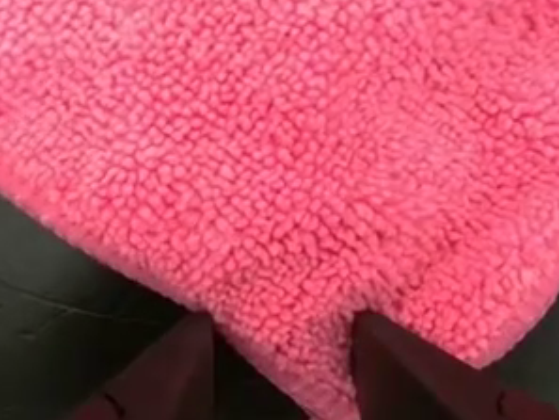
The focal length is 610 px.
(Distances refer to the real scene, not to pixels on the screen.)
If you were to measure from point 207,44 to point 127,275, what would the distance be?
0.134 ft

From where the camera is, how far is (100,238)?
0.10 m

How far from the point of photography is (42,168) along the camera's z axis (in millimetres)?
98

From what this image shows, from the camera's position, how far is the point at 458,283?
0.345ft

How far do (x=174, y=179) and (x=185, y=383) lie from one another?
0.04 metres

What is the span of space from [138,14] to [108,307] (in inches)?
1.98

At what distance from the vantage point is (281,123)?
10.3 cm

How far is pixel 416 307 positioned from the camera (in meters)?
0.10

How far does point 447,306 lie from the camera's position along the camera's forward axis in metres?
0.10

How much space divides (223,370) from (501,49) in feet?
0.24

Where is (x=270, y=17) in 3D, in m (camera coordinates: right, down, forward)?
(-0.002, -0.031, 0.102)

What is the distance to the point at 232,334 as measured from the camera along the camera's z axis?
0.337ft

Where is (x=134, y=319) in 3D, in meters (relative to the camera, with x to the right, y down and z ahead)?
(-0.026, 0.019, 0.106)

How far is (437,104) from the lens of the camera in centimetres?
10.6

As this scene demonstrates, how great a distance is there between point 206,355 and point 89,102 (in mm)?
46

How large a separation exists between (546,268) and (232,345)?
0.06 meters

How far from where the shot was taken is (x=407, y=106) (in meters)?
0.10

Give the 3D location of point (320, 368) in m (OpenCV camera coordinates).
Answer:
(0.007, 0.027, 0.105)
